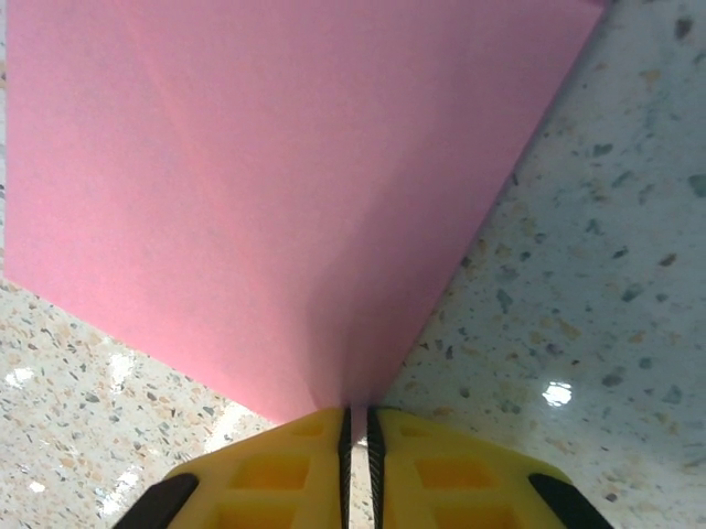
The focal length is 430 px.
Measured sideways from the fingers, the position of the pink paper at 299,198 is 0.4 inches left.
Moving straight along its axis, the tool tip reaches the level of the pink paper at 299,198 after 0.3 inches.
